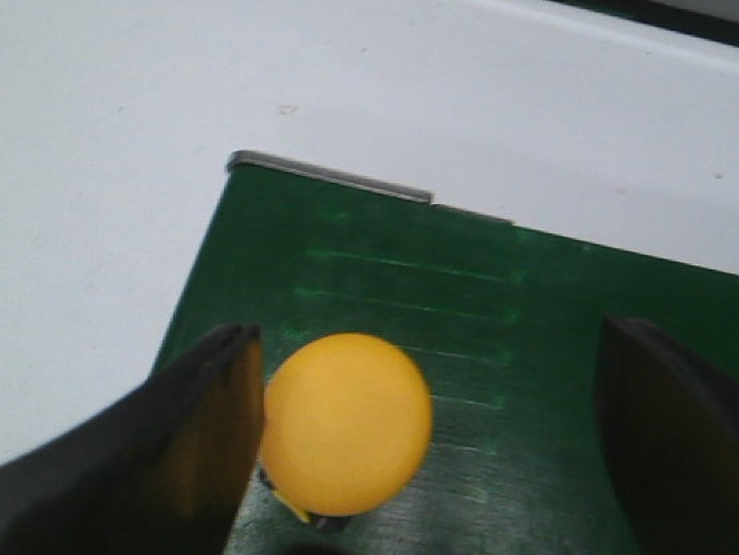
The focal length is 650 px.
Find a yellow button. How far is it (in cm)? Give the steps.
Pixel: (348, 408)
Opposite edges: (339, 515), (355, 334)
Span in pixels = sqrt((355 - 339)^2 + (515 - 334)^2) = 182 px
Actual span ≈ 3.8 cm
Distance = focal length * actual span / span in pixels = 650 * 3.8 / 182 = 13.6 cm
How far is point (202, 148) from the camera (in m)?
0.33
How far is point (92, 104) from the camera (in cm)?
33.0
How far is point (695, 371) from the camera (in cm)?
9.2
